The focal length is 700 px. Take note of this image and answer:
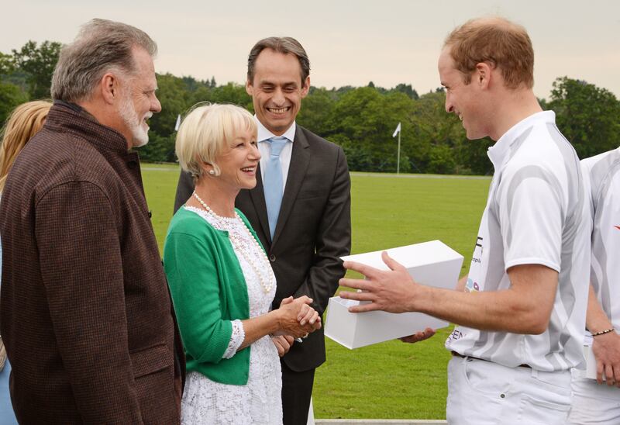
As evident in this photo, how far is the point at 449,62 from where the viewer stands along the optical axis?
3035 millimetres

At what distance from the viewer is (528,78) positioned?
2.92 meters

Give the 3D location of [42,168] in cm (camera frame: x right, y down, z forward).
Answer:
(-93, -15, 242)

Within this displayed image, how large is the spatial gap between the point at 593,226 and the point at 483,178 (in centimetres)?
7039

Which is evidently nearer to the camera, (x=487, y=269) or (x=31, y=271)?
(x=31, y=271)

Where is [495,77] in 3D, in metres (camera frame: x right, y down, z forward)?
(0.77, -0.56, 2.90)

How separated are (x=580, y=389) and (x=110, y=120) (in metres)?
2.96

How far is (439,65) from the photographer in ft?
10.1

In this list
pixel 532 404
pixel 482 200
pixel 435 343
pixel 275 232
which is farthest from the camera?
pixel 482 200

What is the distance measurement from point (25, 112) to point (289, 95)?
162 centimetres

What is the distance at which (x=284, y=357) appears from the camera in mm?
4324

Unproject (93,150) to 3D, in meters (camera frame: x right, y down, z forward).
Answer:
(-0.79, -0.22, 2.53)

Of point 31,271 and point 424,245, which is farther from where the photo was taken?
point 424,245

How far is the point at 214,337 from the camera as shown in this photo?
128 inches

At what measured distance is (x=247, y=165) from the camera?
3594mm

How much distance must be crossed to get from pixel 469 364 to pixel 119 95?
6.02 ft

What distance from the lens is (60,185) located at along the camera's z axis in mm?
2354

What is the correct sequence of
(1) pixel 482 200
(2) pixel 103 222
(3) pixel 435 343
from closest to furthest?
(2) pixel 103 222 → (3) pixel 435 343 → (1) pixel 482 200

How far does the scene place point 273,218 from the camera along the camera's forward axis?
4438 millimetres

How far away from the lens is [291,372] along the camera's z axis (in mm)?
4367

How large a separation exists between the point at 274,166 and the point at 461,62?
1.83 m

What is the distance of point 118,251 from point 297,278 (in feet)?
6.67

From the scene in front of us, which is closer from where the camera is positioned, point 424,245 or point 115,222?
point 115,222
